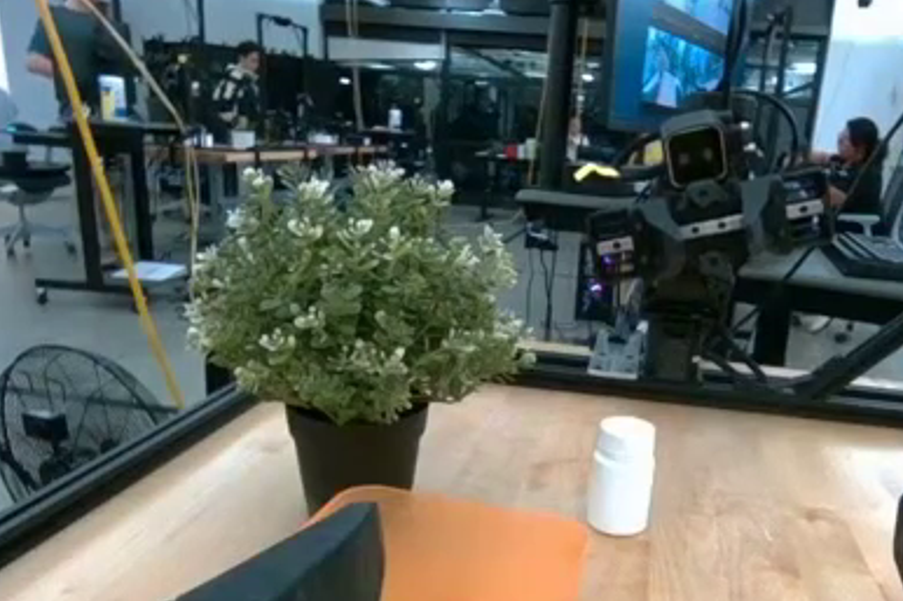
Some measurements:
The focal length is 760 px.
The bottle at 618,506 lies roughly 39 cm from the fingertips.
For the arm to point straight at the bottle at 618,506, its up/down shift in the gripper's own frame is 19 cm down.
